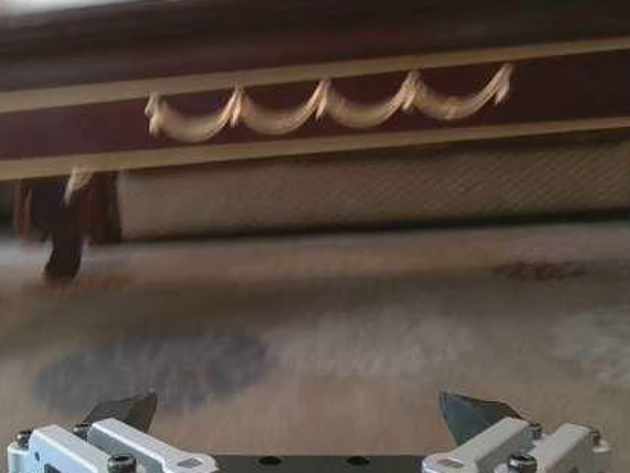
Question: At what distance from the camera does pixel (192, 423) appear (mm)?
Answer: 665

Question: Pick the nearer of pixel (548, 107) and pixel (240, 212).
Answer: pixel (548, 107)

Question: Checking: how far is pixel (281, 86) from my camera right now (mm)?
Answer: 766

Question: Tell me how far into the scene pixel (578, 57) sits, measured from the camera. (in mm)
Answer: 737

Question: How far is pixel (284, 37) from me, looking through this camera (mm)?
Answer: 750

Question: Less than 1000 millimeters between the lens and pixel (479, 55)? True or false?
Answer: true

